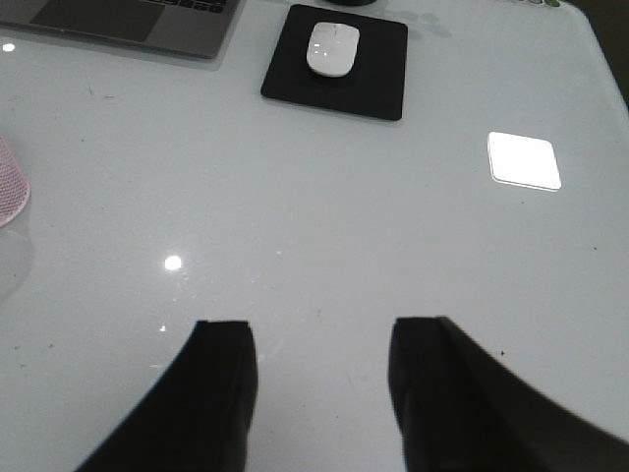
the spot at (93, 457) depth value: 71 millimetres
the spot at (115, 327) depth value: 370 millimetres
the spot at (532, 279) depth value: 438 millimetres
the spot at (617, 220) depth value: 494 millimetres
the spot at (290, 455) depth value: 329 millimetres
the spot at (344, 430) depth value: 343 millimetres
